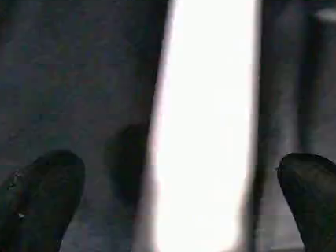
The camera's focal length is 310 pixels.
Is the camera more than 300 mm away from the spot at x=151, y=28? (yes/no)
no
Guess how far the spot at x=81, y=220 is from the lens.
125 mm
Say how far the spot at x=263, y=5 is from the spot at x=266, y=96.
49 mm
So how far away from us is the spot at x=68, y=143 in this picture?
134 mm
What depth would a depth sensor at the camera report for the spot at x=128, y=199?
129 mm
